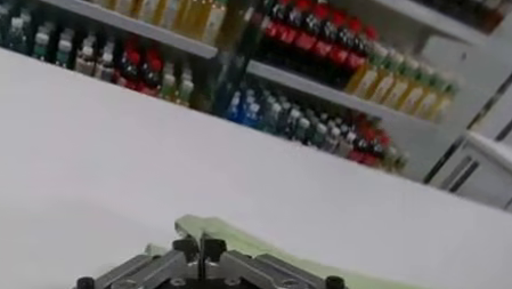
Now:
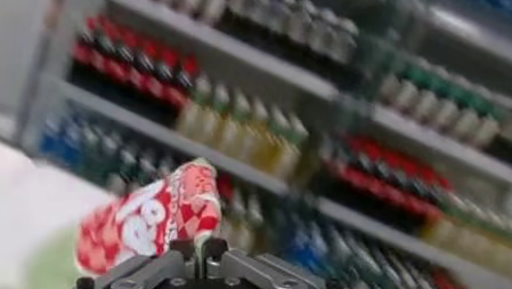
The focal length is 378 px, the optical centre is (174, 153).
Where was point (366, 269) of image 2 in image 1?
[298, 126]
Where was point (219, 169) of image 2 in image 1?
[146, 41]
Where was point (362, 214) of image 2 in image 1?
[291, 71]
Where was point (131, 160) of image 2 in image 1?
[47, 41]
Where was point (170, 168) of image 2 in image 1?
[93, 47]
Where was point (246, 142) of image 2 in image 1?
[170, 5]
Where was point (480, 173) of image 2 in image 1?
[401, 21]
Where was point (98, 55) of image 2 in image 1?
out of view
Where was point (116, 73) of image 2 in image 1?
out of view
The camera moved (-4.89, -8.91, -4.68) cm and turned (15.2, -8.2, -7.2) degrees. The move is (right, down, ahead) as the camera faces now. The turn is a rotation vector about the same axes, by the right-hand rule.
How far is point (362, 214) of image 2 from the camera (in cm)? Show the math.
In image 1: (291, 71)
Lens distortion: small
Without the rotation = (291, 71) rotated by (-15.2, 8.2, 7.2) degrees = (355, 190)
Disparity in y = 190 − 214 = -24 px
Pixels from centre = 190 − 153 = 37 px
Depth = (focal length × move down − pixels from centre × move ahead) / disparity = (378 × (-8.91) − 37 × (-4.68)) / (-24) = (-3367.98 − (-173.16)) / (-24) = -3194.82 / (-24) = 133.1 cm
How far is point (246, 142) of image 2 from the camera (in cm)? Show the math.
In image 1: (170, 5)
Lens distortion: small
Without the rotation = (170, 5) rotated by (-15.2, 8.2, 7.2) degrees = (235, 115)
Disparity in y = 115 − 142 = -27 px
Pixels from centre = 115 − 153 = -38 px
Depth = (focal length × move down − pixels from centre × move ahead) / disparity = (378 × (-8.91) − (-38) × (-4.68)) / (-27) = (-3367.98 − 177.84) / (-27) = -3545.82 / (-27) = 131.3 cm
